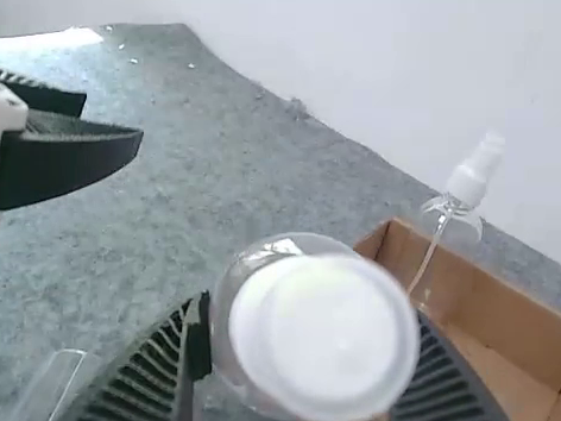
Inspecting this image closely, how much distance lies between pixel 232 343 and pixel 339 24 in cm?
52.4

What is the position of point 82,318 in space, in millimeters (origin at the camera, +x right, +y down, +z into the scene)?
(-118, 64, 329)

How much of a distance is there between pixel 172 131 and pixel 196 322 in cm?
43.8

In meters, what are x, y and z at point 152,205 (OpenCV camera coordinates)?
(-0.101, -0.004, 0.430)

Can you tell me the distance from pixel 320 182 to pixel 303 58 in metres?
0.183

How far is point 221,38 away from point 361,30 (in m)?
0.221

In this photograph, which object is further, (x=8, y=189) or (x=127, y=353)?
(x=8, y=189)

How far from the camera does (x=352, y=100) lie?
586 millimetres

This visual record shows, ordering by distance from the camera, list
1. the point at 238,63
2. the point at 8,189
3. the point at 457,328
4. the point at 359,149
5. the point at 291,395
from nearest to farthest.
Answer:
the point at 291,395
the point at 8,189
the point at 457,328
the point at 359,149
the point at 238,63

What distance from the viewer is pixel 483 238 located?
48.4 cm

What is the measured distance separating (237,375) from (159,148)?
1.388 ft

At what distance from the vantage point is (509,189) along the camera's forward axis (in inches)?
19.28

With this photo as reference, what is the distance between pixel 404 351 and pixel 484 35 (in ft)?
1.453

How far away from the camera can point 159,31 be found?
73.3 centimetres

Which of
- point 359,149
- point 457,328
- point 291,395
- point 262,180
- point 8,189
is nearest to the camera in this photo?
point 291,395

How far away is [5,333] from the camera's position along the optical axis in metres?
0.311

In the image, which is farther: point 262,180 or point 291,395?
point 262,180

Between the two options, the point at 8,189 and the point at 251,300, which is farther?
the point at 8,189

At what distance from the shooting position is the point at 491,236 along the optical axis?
49.0 centimetres

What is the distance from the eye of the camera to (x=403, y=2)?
0.512 meters

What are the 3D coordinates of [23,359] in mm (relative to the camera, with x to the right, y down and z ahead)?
(-139, 81, 299)

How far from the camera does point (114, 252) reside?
0.379m

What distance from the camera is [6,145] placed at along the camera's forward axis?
13.9 centimetres
